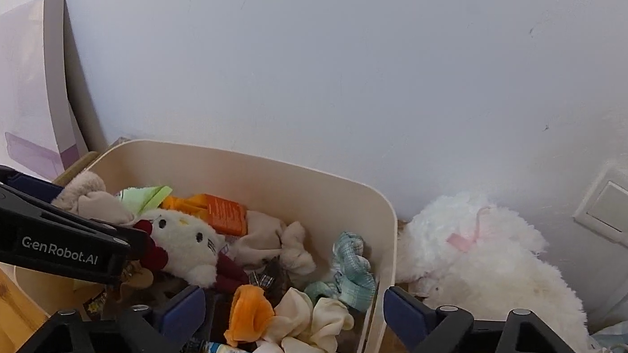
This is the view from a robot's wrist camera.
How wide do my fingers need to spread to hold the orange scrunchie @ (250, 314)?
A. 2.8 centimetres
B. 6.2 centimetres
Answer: A. 2.8 centimetres
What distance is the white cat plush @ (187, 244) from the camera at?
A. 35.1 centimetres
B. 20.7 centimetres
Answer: B. 20.7 centimetres
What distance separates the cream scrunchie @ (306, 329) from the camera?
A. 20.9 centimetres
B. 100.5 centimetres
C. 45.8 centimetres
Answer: A. 20.9 centimetres
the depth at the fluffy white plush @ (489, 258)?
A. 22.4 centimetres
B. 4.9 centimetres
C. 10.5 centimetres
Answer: A. 22.4 centimetres
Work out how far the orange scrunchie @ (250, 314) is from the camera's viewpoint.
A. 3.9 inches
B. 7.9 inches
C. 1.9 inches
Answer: B. 7.9 inches
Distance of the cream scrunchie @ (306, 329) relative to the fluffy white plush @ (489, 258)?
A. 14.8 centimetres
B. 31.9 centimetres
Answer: A. 14.8 centimetres
